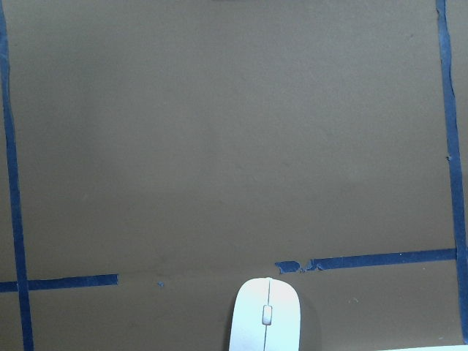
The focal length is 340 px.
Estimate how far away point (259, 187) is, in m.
0.304
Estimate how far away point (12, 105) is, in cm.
31.6
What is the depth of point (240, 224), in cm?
30.5
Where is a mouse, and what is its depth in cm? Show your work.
Pixel: (267, 307)
Edges: (233, 314), (300, 314)
Size in the image = 300 - 233 = 67 px
Actual size ≈ 5.5 cm
Distance from the camera = focal length × actual size / size in the image = 340 × 5.5 / 67 = 27.9 cm
